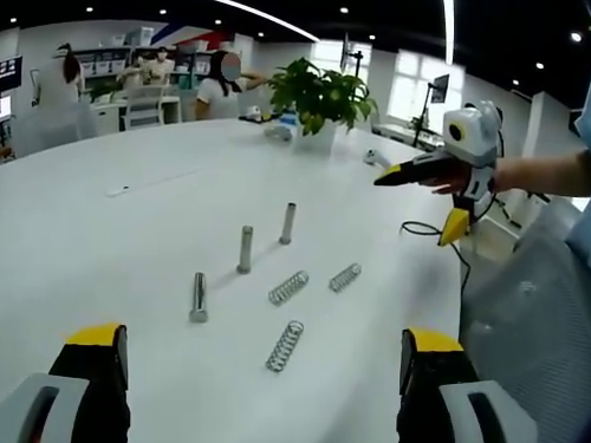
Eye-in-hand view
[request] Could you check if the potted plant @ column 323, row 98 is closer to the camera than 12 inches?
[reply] no
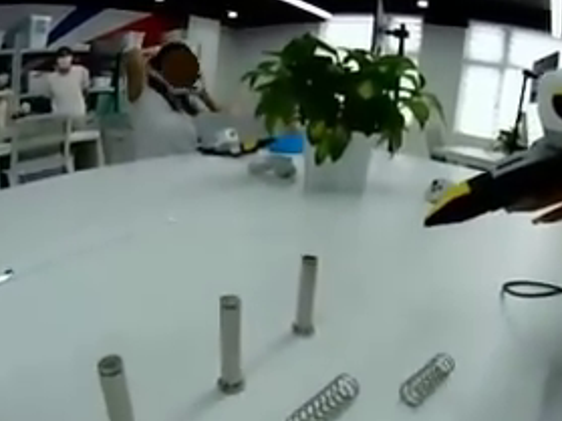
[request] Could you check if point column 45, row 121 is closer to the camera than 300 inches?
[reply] yes
